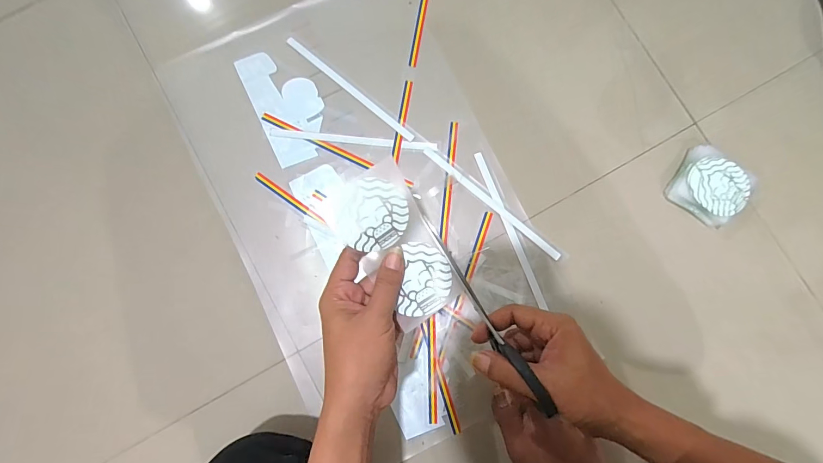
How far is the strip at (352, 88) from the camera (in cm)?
53.2
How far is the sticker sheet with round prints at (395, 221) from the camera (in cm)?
36.5
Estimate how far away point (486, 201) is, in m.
0.511
